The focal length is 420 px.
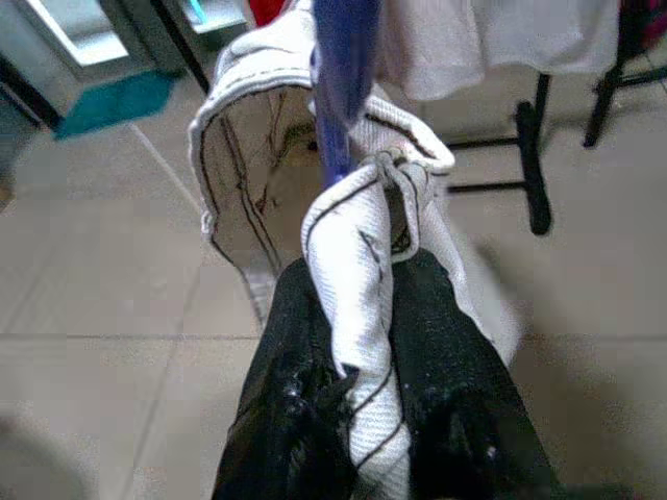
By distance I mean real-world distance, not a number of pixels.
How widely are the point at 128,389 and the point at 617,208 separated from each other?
3.606 feet

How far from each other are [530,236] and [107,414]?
96.8cm

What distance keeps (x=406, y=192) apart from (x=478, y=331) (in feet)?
0.084

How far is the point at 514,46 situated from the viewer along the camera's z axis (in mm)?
681

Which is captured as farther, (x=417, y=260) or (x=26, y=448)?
(x=26, y=448)

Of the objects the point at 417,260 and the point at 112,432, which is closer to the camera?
the point at 417,260

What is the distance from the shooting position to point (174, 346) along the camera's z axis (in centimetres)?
93.3

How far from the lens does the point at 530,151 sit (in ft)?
3.104

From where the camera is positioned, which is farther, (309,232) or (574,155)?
(574,155)

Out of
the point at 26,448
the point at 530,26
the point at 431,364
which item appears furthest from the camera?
the point at 26,448

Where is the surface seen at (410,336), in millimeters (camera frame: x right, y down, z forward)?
(11, 14, 61)

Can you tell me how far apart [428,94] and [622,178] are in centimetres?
48.6

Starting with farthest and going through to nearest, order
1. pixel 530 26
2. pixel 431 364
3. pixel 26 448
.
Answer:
pixel 26 448 → pixel 530 26 → pixel 431 364

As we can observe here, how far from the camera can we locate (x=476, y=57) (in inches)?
27.33

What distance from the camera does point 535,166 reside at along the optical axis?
3.049 ft

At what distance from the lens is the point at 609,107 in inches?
36.23

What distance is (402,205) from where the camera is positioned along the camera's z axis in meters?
0.073

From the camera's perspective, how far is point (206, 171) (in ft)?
0.380

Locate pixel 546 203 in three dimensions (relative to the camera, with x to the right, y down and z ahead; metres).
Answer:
(0.445, -0.087, 0.878)

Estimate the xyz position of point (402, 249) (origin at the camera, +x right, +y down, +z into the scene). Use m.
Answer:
(0.012, 0.001, 0.073)

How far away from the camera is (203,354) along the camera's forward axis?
902 mm

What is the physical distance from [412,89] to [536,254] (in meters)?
0.413
